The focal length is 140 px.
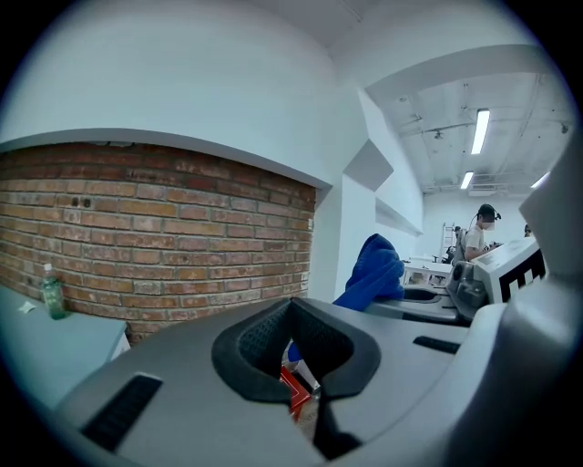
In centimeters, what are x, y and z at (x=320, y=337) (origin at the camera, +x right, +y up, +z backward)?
(1.8, -6.5, -7.1)

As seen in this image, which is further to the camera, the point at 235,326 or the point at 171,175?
the point at 171,175

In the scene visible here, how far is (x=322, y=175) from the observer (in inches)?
25.64

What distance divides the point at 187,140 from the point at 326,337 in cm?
57.3

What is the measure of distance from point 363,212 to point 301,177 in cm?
45.6

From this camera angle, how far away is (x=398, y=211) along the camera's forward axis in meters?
1.382

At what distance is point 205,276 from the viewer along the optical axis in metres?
0.492

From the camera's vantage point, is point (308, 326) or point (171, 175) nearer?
point (308, 326)

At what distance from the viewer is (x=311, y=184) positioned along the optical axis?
73.0 cm

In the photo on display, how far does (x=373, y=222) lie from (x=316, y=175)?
0.546 m

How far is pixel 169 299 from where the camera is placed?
406 millimetres

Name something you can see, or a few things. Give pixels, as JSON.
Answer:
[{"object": "blue cloth", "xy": [373, 273]}, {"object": "red box", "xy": [294, 388]}]

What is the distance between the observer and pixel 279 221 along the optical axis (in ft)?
2.247

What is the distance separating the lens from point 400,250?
221.2 cm

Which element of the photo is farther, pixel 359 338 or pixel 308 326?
pixel 308 326

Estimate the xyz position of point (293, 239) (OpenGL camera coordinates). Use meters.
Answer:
(0.017, -0.040, -0.741)

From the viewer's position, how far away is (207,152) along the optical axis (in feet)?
1.405

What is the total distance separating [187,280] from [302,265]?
58.2 centimetres
